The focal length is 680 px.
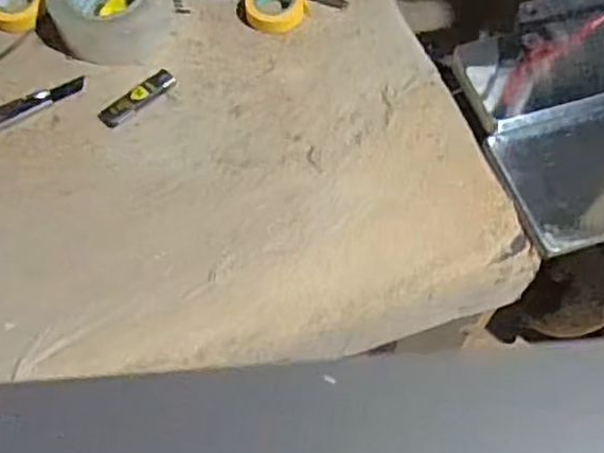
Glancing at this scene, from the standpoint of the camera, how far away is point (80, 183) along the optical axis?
654mm

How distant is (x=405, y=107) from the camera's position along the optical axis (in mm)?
703

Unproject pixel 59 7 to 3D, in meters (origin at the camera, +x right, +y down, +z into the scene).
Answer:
(-0.248, -0.222, 0.707)

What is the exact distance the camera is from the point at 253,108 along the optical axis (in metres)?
0.69

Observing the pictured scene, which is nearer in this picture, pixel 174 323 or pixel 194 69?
pixel 174 323

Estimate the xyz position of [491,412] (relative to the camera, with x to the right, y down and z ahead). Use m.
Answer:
(0.292, 0.287, 1.042)

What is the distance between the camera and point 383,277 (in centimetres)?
61.1

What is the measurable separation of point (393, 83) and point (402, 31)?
2.83 inches

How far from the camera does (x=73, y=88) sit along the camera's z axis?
70.7 centimetres

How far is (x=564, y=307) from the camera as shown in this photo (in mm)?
1360

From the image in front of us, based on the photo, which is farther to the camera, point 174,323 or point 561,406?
point 561,406

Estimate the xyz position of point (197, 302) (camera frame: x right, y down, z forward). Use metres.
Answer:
(-0.092, 0.068, 0.594)

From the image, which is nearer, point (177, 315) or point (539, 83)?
point (177, 315)

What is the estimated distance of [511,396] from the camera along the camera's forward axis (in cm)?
102.2

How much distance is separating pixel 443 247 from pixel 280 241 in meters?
0.15

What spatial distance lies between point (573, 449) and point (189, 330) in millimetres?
717

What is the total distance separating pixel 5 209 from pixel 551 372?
0.77m

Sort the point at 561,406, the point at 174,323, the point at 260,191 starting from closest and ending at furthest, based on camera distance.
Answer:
1. the point at 174,323
2. the point at 260,191
3. the point at 561,406

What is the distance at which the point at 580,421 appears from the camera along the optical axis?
999 mm

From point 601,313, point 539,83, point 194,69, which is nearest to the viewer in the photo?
point 194,69

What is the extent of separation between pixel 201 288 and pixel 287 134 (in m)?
0.18

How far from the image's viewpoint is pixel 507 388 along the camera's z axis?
1.02 metres

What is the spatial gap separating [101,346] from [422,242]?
300mm
